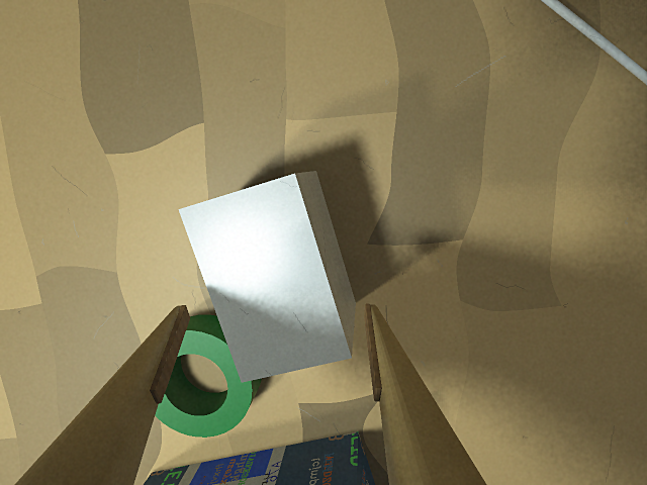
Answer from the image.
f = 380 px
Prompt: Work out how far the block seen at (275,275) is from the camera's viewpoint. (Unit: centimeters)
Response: 12.8 cm

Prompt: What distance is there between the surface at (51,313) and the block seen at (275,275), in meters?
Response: 0.150 m

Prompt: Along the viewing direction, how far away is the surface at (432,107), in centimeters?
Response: 16.2 cm

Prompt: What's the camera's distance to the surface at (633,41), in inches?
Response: 5.9 in

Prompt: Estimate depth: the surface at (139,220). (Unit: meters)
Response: 0.186 m

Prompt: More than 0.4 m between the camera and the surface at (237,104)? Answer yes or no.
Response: no

